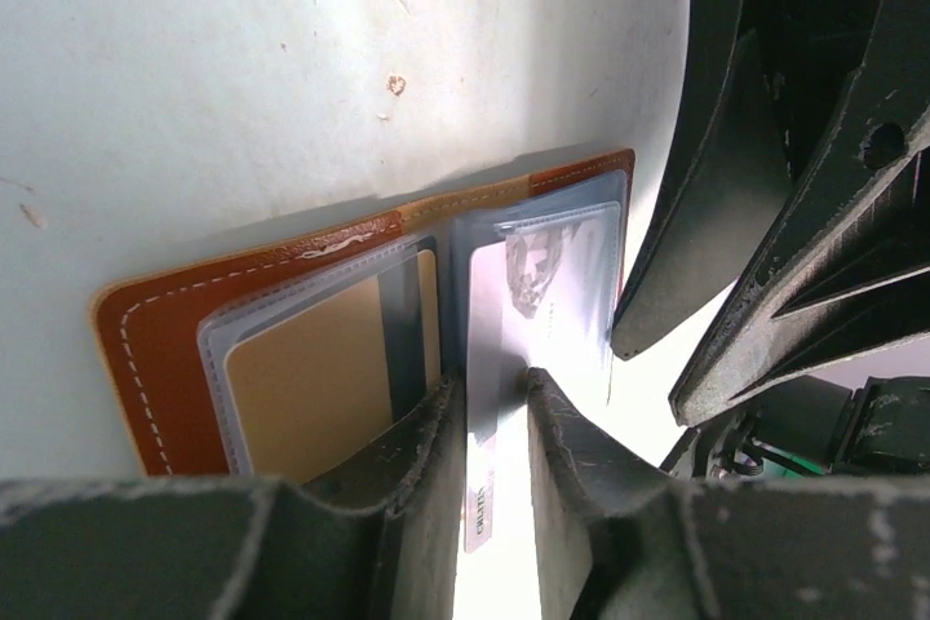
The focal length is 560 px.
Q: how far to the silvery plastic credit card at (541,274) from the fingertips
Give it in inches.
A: 1.3 in
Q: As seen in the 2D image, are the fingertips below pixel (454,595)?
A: no
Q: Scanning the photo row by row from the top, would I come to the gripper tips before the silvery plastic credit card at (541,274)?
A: no
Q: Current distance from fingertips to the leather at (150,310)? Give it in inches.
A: 3.3 in
